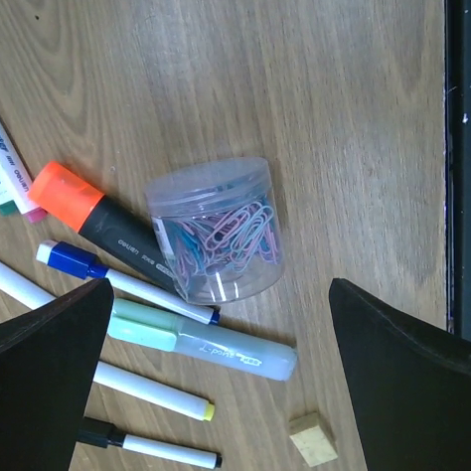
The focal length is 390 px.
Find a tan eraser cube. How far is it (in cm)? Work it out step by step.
Position in the image: (312, 438)
Endpoints: (296, 447), (328, 432)
Size in pixels = √((328 - 296)² + (447 - 432)²) = 35 px
True size ≈ 2.4 cm
Distance = focal length × true size / size in pixels = 390 × 2.4 / 35 = 26.7 cm
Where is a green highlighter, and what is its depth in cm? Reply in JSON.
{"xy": [200, 342], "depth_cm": 23.2}
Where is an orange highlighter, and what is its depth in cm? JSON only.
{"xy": [98, 219], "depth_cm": 20.6}
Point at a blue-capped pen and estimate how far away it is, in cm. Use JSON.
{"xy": [125, 282], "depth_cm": 22.7}
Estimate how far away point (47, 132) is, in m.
0.207
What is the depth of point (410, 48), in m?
0.184
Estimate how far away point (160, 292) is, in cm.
22.9
